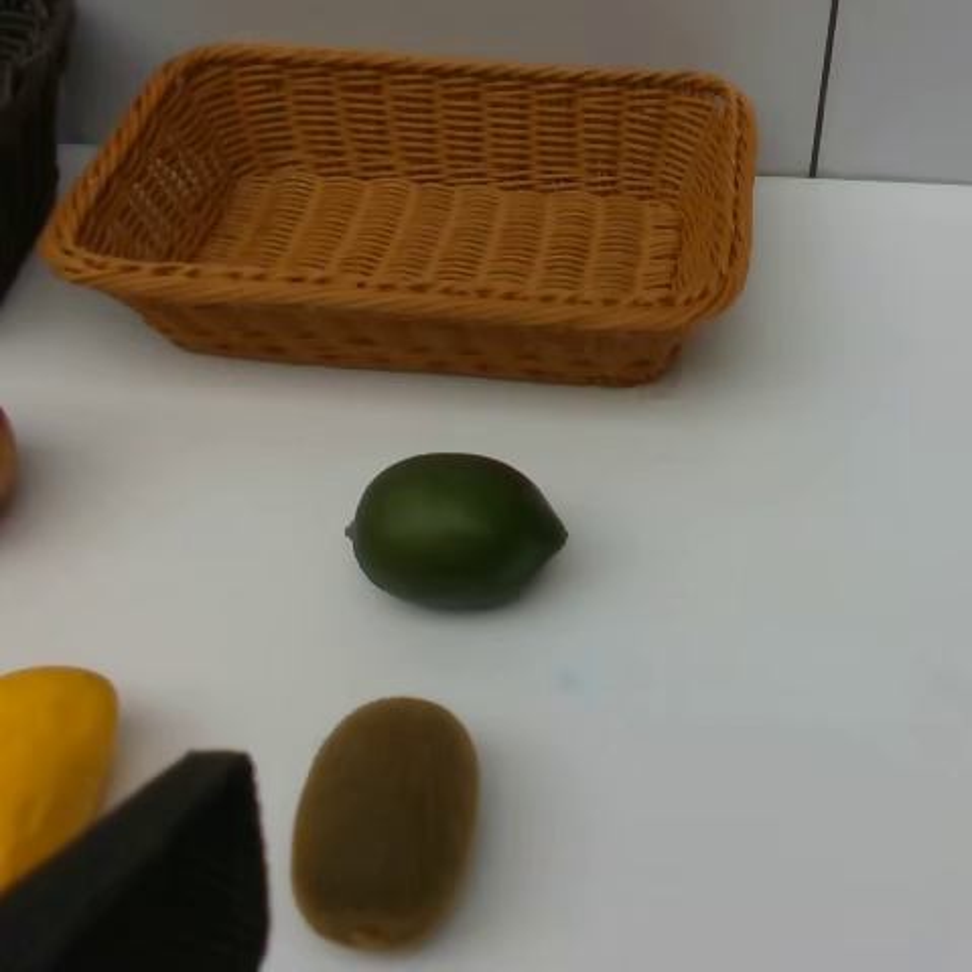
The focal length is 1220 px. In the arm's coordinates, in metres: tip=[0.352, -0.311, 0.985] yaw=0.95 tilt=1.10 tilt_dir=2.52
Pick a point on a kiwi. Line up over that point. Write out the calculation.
Kiwi: pixel (384, 818)
Going straight down, the gripper lands: below the image
Offset right in the image: about -0.084 m
Offset up in the image: about 0.111 m
Image right, in the arm's axes = (cos(yaw), sin(yaw)) = (cos(0.95), sin(0.95)) = (0.582, 0.813)
Image up, in the arm's axes = (-sin(yaw), cos(yaw)) = (-0.813, 0.582)
Move = offset right * image right + offset up * image up = -0.084 * (0.582, 0.813) + 0.111 * (-0.813, 0.582) = (-0.139, -0.004) m
Target = tip + move = (0.352, -0.311) + (-0.139, -0.004) = (0.213, -0.315) m
Distance to move = sqrt((-0.139)^2 + (-0.004)^2) = 0.139 m
Already lined up (within 0.02 m)? 0.139 >= 0.02, so no
